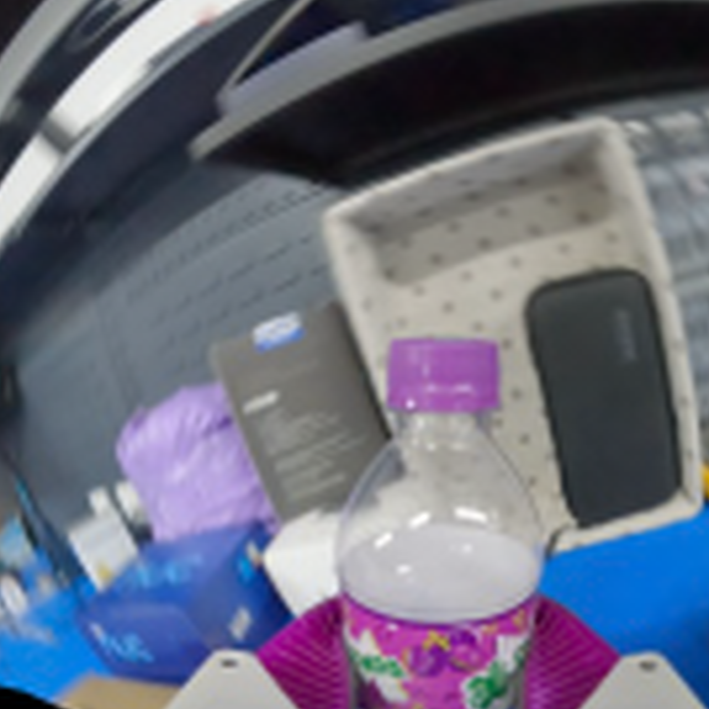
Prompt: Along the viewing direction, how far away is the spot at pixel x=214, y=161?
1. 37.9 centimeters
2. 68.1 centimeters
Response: 1

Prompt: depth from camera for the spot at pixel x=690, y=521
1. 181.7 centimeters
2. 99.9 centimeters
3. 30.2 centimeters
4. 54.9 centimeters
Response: 3

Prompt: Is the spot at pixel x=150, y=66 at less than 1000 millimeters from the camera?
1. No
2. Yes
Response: 2

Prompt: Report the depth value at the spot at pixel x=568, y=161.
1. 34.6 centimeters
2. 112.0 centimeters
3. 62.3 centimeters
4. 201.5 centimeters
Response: 1

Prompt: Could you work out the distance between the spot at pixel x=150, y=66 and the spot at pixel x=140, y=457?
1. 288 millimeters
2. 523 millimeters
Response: 2

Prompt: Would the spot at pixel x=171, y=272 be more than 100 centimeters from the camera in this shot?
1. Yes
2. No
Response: 2

